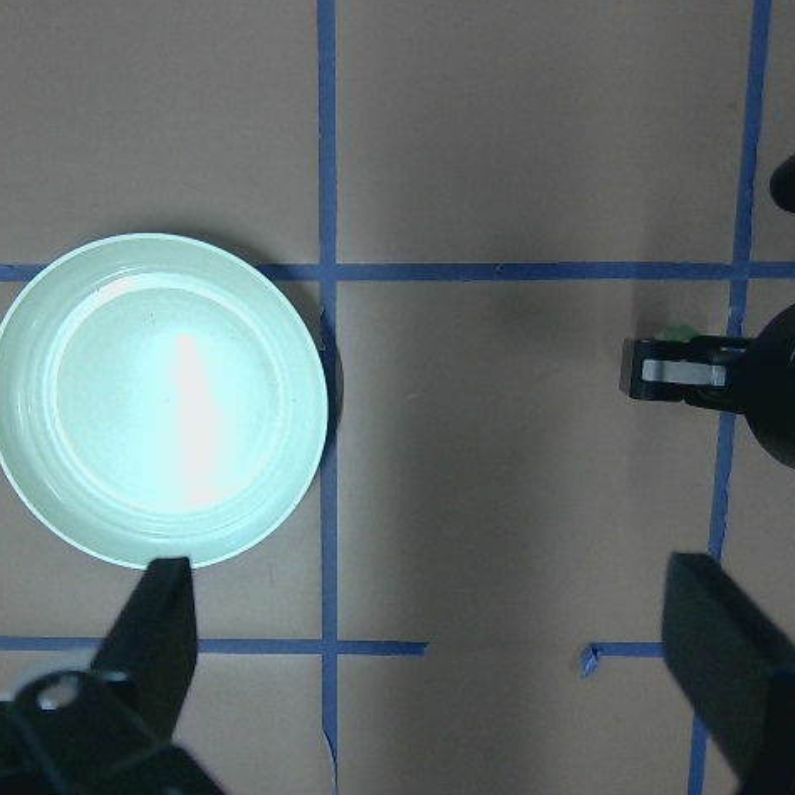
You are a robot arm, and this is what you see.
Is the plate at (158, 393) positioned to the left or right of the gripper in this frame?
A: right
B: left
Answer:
B
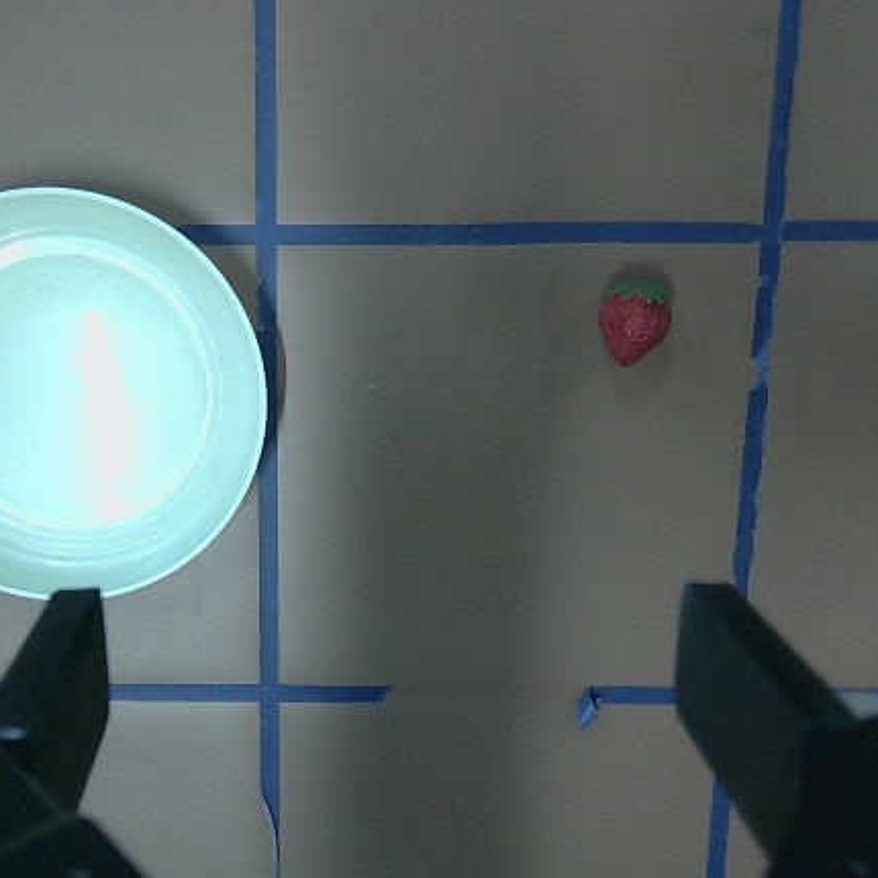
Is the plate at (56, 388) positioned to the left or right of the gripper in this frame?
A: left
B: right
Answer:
A
